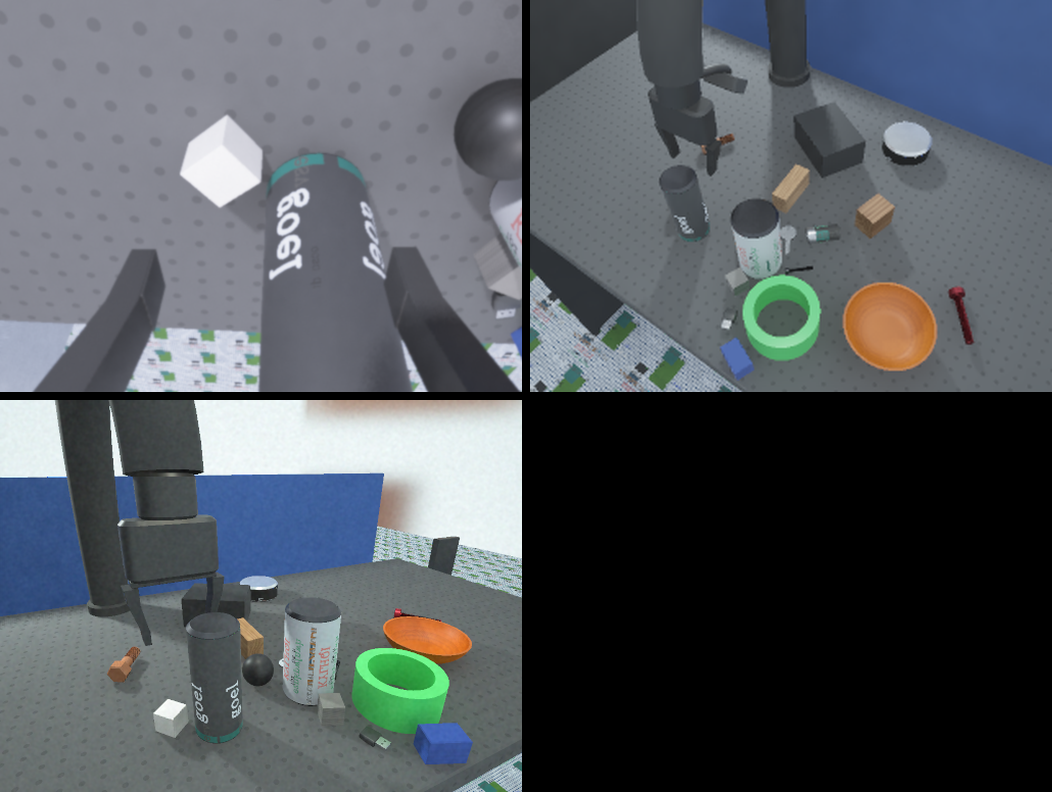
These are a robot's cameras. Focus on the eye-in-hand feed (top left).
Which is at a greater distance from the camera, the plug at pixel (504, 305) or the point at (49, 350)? I think the point at (49, 350).
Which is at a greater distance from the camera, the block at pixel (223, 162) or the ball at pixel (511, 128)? I think the block.
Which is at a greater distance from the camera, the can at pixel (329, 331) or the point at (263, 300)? I think the point at (263, 300).
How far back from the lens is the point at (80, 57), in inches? About 7.3 inches from the camera.
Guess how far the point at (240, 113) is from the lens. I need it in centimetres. It's about 20.0 centimetres away.
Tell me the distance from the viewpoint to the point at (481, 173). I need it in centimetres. The camera is 17.6 centimetres from the point at (481, 173).
